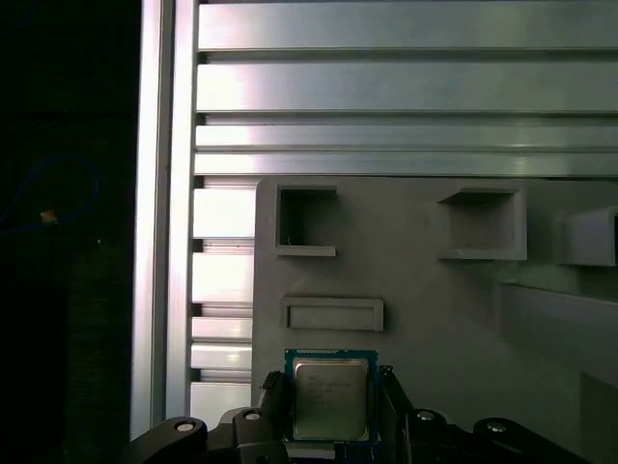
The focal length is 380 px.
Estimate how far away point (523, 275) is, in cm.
22.3
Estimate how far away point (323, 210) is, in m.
0.228
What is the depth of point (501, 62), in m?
0.237
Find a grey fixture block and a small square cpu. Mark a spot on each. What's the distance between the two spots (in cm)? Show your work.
Grey fixture block: pixel (303, 313), depth: about 21.8 cm
Small square cpu: pixel (333, 381), depth: about 14.1 cm
Gap across the image: about 1.6 cm
Depth gap = 21.8 - 14.1 = 7.7 cm
Distance = sqrt(gap across the image^2 + depth gap^2) = sqrt(1.6^2 + 7.7^2) = 7.9 cm
